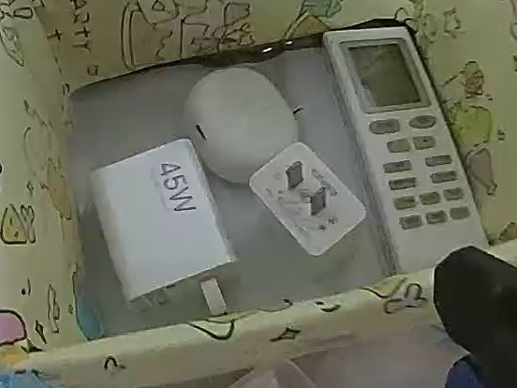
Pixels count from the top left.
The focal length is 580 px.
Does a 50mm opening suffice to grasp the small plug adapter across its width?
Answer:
Yep
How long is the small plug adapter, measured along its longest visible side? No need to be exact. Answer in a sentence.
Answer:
The longest measurement of the small plug adapter is around 39mm.
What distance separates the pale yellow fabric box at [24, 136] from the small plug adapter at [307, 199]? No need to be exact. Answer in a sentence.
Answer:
The small plug adapter lies at a distance from the pale yellow fabric box of about 101mm.
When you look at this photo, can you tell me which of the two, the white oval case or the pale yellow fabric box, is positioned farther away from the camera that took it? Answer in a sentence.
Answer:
In this photo, of the white oval case and the pale yellow fabric box, the more distant one is the white oval case.
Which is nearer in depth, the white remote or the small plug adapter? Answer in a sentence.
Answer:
Depth-wise, of the white remote and the small plug adapter, the nearer is the small plug adapter.
